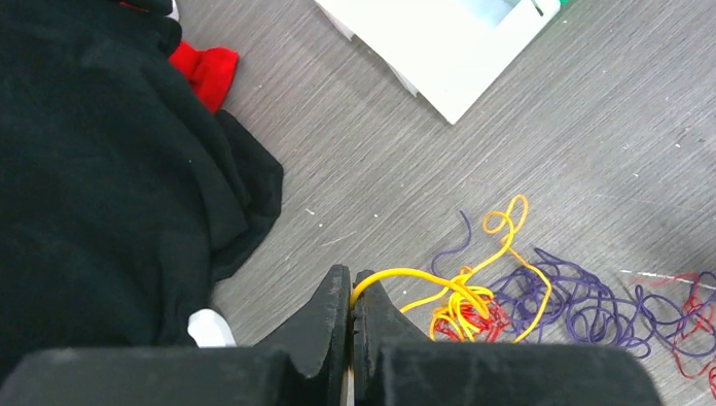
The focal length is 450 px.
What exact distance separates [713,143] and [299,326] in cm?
36.4

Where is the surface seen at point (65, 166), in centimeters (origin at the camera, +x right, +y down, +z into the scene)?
(-20.7, -2.6, 31.3)

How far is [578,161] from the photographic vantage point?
35.4cm

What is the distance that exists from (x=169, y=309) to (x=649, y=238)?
43.0cm

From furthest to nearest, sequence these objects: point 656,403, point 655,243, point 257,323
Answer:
point 257,323 → point 655,243 → point 656,403

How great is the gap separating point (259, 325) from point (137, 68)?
260 millimetres

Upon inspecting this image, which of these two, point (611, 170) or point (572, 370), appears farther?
point (611, 170)

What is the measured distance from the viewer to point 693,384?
1.019ft

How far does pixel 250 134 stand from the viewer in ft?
1.523

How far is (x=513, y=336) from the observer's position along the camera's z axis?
356 mm

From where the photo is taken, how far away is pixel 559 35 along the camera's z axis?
369 millimetres

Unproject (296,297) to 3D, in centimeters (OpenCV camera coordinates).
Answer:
(-5.9, 9.1, 42.7)

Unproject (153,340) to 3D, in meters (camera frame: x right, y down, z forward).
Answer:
(-0.208, 0.140, 0.444)

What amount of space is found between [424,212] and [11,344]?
336 mm

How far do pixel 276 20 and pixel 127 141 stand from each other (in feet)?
0.729

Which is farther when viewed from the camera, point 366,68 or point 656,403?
point 366,68

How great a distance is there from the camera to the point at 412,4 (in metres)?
0.417

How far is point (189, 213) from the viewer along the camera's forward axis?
1.275 ft

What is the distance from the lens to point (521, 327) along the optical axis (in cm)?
35.4

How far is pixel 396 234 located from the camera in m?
0.399

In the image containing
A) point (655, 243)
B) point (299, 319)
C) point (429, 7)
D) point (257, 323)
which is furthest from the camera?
point (257, 323)

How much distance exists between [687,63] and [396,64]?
0.717ft

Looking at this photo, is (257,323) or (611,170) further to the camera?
(257,323)
